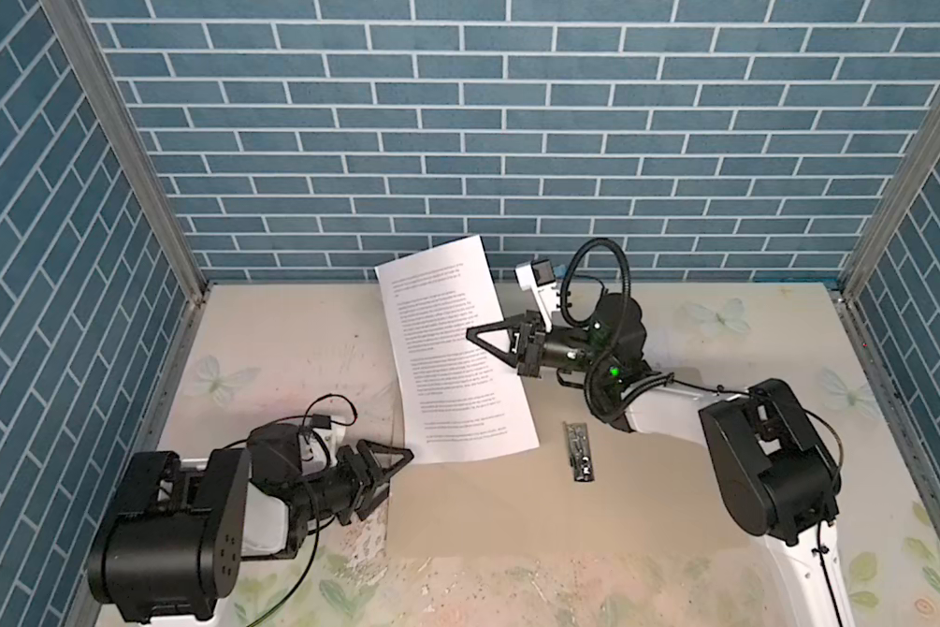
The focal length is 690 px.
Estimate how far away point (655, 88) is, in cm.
98.8
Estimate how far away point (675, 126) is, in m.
1.039
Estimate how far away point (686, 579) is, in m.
0.898
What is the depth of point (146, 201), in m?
1.116
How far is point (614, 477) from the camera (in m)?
0.986
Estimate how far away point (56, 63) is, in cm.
89.7
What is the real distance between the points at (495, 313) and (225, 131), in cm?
51.2
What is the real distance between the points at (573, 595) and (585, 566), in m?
0.044
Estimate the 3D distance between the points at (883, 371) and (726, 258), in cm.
32.9
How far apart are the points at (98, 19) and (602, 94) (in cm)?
69.0
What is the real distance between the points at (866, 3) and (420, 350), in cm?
74.9
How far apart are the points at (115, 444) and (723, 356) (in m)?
0.966
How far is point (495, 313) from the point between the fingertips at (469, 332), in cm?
4.3
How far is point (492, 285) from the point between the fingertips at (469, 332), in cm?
7.1
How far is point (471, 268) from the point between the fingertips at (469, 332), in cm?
8.6
